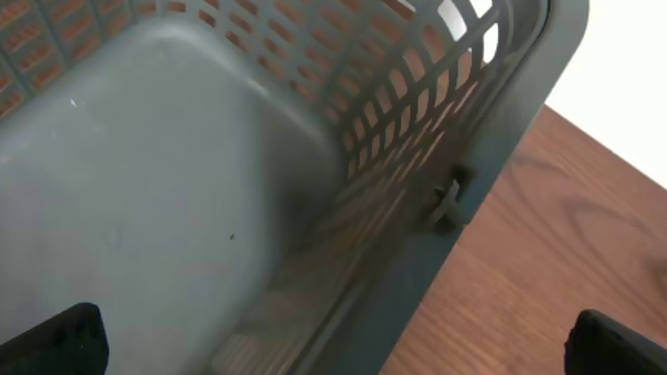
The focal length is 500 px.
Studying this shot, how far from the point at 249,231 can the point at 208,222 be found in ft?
0.114

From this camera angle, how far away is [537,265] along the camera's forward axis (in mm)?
492

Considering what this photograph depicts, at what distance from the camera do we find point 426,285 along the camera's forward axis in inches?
6.39

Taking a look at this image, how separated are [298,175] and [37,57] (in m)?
0.223

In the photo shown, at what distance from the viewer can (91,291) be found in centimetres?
37.9

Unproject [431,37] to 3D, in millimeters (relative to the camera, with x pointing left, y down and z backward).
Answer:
(-61, -93, -305)

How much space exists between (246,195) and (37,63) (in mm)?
189

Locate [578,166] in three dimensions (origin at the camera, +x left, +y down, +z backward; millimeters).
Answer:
(-271, -23, -546)

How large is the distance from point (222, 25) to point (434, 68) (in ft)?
0.720

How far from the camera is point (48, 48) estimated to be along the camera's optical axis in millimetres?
368

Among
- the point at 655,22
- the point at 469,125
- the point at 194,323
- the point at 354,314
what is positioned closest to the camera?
the point at 354,314

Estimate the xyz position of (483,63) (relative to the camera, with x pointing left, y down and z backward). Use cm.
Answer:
(-8.0, -6.7, -26.4)

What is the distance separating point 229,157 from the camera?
0.438 m

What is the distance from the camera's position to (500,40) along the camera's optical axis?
24.7cm

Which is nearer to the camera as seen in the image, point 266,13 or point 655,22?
point 266,13

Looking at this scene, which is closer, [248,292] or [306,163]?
[248,292]

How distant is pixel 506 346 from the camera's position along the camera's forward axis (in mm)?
456

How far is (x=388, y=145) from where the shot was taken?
15.37 inches

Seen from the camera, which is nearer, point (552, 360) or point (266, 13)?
point (266, 13)

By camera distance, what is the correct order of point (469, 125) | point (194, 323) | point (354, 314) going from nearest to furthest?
point (354, 314) → point (469, 125) → point (194, 323)

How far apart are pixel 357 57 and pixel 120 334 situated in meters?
0.270

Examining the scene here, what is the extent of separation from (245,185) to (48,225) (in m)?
0.154

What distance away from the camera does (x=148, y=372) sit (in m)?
0.372
